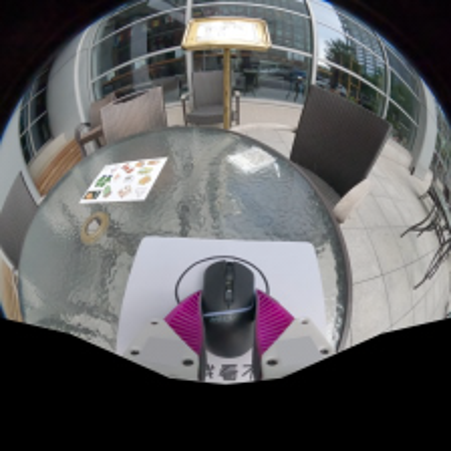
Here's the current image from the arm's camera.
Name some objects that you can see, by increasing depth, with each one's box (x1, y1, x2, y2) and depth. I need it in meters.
white mouse pad: [117, 236, 326, 354], 0.223 m
white sticker sheet: [81, 157, 167, 203], 0.356 m
white sticker sheet: [228, 147, 276, 173], 0.388 m
dark wicker chair: [290, 85, 391, 221], 0.681 m
dark wicker chair: [101, 87, 167, 145], 0.919 m
dark wicker chair: [181, 70, 240, 125], 1.694 m

